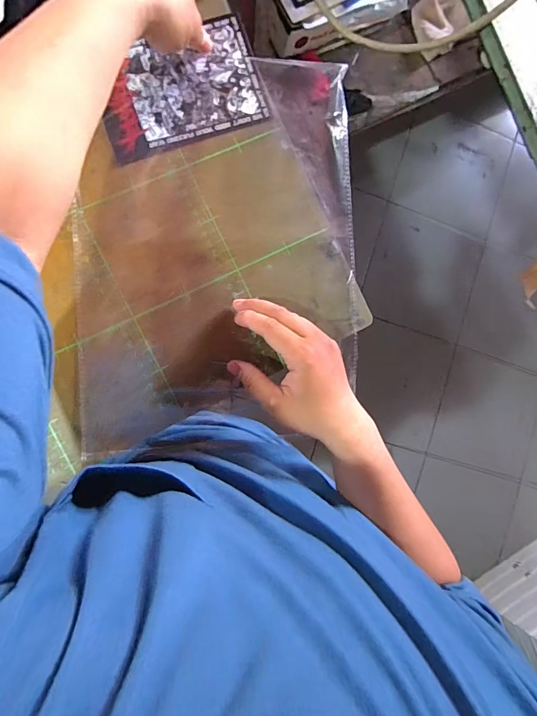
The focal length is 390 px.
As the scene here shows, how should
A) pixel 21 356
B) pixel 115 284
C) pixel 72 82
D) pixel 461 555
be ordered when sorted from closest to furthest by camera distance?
pixel 21 356 < pixel 72 82 < pixel 115 284 < pixel 461 555

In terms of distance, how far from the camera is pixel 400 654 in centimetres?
19.0

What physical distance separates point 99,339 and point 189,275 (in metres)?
0.10

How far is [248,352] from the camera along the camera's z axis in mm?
369

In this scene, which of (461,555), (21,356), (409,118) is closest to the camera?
(21,356)

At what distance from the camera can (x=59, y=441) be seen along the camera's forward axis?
13.16 inches

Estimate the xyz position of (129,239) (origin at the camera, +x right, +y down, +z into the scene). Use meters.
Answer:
(-0.123, -0.104, 0.346)

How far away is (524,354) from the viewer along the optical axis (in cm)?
154.9

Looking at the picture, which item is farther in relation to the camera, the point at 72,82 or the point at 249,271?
the point at 249,271

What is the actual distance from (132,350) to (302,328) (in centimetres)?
15.2

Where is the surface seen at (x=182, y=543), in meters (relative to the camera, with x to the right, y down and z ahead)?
(-0.042, 0.090, 0.191)

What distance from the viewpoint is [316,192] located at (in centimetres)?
37.2

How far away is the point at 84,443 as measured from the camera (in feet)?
1.09

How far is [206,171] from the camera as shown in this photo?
0.36 m

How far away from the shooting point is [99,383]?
34.0 centimetres

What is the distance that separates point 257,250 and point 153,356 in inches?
5.33

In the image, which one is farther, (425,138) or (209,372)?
(425,138)

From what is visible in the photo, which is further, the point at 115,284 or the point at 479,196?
the point at 479,196

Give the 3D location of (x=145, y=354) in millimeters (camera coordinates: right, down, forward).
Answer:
(-110, -3, 349)

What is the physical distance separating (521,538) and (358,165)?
61.91 inches

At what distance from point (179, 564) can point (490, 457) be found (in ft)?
5.87

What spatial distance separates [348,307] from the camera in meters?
0.38

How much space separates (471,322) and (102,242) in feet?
5.20
